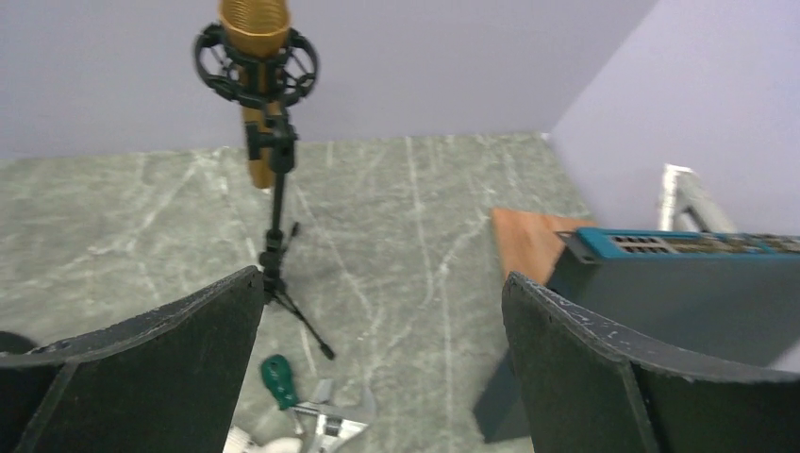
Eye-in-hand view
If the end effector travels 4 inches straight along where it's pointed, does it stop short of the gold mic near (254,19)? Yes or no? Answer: yes
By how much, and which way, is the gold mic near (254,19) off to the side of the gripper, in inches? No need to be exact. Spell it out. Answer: left: four inches
